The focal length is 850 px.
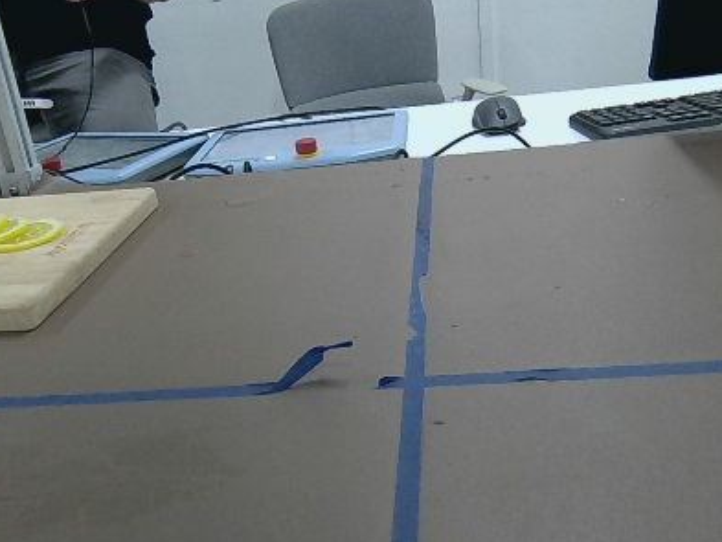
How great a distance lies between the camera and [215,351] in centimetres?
46.9

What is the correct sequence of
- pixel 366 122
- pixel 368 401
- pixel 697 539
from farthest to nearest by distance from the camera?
pixel 366 122 > pixel 368 401 > pixel 697 539

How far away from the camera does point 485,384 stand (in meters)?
0.41

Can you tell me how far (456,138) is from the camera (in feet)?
4.01

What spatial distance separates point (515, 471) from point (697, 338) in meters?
0.14

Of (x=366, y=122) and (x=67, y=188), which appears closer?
(x=67, y=188)

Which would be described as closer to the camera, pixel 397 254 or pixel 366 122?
pixel 397 254

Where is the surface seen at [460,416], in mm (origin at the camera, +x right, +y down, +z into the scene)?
(45, 66, 385)

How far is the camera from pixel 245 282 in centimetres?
55.7

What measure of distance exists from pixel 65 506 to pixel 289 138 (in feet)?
2.99

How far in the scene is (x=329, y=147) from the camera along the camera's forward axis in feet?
3.75

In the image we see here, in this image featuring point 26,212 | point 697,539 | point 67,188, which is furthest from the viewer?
point 67,188

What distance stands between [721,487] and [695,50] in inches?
22.66

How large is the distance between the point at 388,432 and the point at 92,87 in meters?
1.42

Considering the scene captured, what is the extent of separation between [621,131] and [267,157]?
0.46m

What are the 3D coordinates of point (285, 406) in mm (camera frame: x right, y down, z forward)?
(-36, 66, 407)

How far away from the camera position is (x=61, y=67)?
5.590ft

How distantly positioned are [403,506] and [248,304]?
226 millimetres

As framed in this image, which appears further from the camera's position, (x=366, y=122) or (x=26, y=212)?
(x=366, y=122)

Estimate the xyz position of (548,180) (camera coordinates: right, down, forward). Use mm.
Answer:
(148, -71, 682)

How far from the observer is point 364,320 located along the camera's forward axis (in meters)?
0.49

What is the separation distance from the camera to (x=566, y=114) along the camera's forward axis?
1283 mm

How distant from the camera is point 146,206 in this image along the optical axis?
2.292 feet
